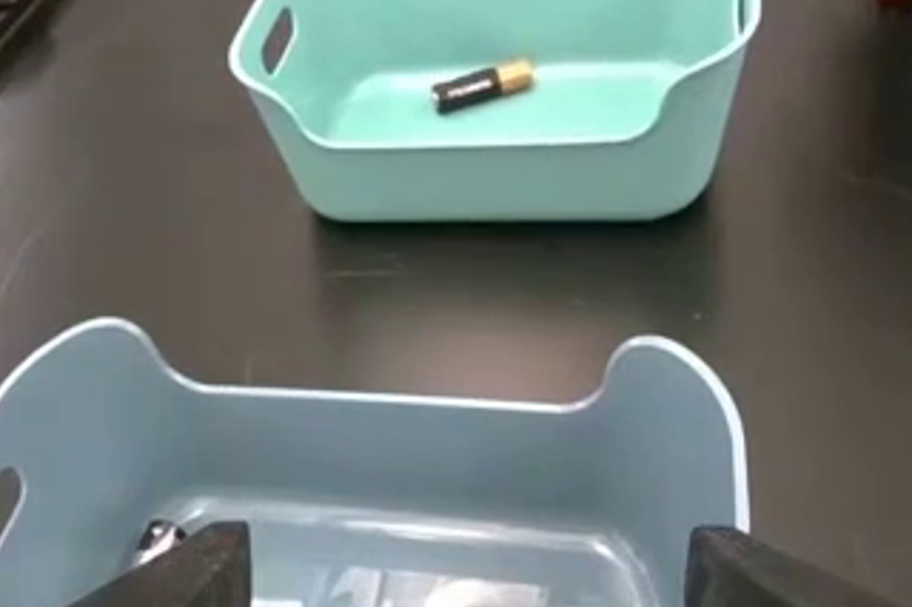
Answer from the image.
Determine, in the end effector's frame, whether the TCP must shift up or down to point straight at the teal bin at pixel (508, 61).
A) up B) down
A
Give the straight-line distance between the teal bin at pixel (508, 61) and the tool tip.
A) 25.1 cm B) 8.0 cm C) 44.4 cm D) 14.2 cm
C
